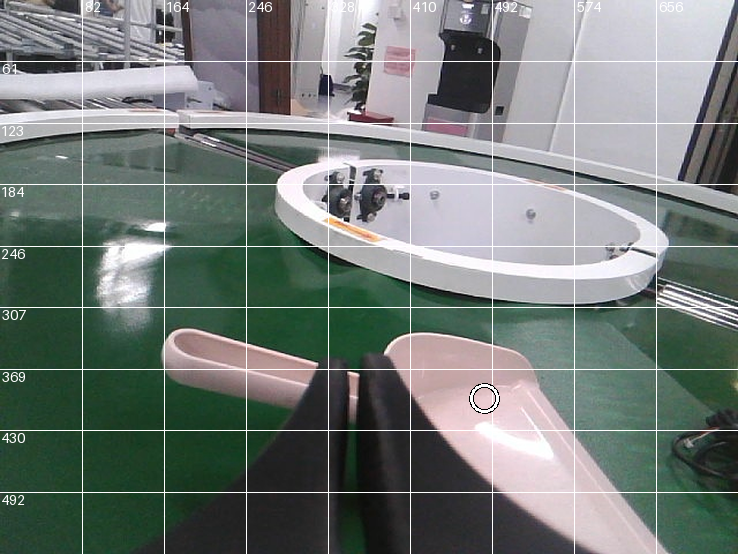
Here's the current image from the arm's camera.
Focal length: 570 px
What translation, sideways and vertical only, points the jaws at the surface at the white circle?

106 mm right and 197 mm down, then it's aligned.

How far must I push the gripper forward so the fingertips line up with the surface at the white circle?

It's 266 mm.

